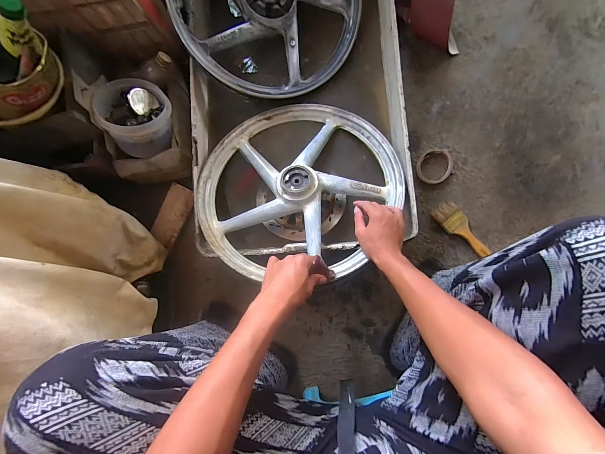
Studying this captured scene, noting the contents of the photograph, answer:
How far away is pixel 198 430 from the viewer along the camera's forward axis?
252mm

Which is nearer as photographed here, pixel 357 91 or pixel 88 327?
pixel 88 327

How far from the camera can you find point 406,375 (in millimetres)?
424

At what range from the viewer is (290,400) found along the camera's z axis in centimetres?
39.9

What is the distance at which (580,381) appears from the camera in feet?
0.820

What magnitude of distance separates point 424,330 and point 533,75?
0.752 meters

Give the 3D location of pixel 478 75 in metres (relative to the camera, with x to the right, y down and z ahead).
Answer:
(0.451, -0.388, 0.678)

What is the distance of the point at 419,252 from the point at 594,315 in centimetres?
42.0

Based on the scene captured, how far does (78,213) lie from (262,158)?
38.2 cm

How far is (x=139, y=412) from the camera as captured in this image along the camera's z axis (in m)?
0.273

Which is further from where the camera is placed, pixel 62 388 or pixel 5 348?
pixel 5 348

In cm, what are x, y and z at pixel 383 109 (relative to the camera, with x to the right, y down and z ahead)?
(20.2, -29.2, 65.9)

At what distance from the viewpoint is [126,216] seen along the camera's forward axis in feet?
1.958

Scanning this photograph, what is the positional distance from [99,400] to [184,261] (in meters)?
0.456

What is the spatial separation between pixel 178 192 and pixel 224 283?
0.270 meters

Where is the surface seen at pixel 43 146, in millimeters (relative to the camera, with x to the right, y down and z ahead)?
(-635, -198, 651)

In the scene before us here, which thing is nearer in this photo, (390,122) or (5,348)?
(5,348)

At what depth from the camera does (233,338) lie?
1.082 feet

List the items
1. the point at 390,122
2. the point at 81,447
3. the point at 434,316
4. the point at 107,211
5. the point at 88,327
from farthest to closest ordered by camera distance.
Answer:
1. the point at 390,122
2. the point at 107,211
3. the point at 88,327
4. the point at 434,316
5. the point at 81,447

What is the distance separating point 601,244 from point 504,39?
27.97 inches

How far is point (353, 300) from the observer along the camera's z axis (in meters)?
0.663

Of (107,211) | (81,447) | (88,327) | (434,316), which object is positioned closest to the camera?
(81,447)

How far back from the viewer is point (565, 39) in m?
0.665
